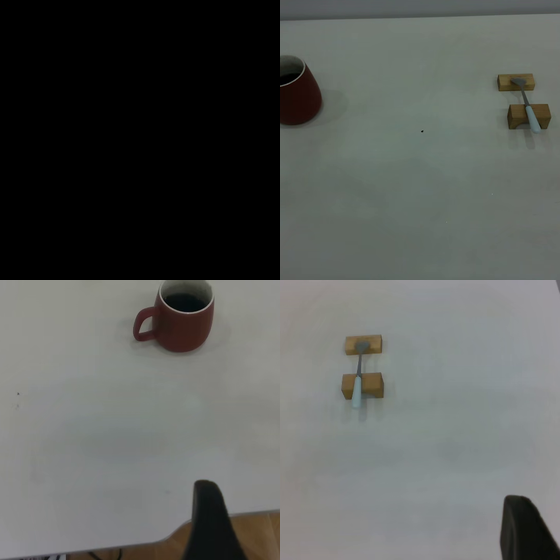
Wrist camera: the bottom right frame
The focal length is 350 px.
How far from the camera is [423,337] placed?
61.5cm

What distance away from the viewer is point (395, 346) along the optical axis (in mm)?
608

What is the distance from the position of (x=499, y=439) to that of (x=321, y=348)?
0.34 m

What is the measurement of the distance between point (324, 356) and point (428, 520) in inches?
12.89

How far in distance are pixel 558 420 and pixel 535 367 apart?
0.320ft

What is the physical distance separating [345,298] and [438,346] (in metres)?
0.21

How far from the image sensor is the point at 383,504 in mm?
477

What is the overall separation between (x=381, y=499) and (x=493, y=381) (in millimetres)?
252

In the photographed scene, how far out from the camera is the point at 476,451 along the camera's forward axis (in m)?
0.51

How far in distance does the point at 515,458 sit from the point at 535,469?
0.098 ft

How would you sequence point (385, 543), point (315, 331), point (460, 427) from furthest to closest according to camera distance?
1. point (315, 331)
2. point (460, 427)
3. point (385, 543)

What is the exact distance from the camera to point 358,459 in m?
0.51

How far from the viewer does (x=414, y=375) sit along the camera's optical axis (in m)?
0.58

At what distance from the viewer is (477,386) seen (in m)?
0.56

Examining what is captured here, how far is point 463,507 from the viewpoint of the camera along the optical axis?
0.47m

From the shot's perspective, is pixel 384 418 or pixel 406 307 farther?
pixel 406 307

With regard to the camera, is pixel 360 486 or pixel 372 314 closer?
pixel 360 486

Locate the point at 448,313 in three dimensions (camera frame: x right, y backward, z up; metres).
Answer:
(0.050, -0.641, 0.192)

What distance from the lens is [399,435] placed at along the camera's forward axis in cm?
52.5

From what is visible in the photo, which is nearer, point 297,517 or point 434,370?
point 297,517

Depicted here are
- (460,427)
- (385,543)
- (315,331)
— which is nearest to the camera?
(385,543)

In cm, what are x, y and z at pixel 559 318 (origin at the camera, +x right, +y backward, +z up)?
(23.8, -62.2, 17.4)

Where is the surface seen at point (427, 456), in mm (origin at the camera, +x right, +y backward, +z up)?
(10, -507, -52)
